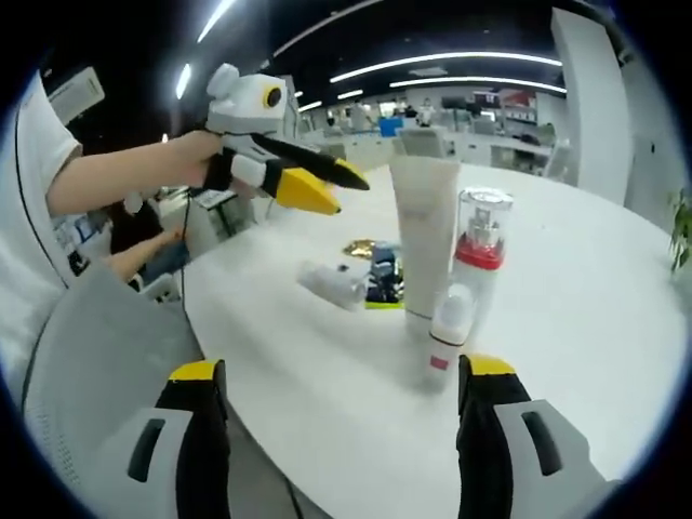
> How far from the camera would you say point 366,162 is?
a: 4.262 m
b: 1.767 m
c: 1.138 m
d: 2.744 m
d
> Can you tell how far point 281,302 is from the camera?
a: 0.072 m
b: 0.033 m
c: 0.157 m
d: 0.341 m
d
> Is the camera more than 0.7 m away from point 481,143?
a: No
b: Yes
b
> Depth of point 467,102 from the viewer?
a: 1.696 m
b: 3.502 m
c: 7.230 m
b
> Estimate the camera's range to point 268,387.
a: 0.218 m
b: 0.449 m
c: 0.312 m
a
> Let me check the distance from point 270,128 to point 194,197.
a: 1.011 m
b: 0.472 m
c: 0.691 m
c
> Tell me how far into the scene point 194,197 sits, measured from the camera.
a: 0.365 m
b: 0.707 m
b
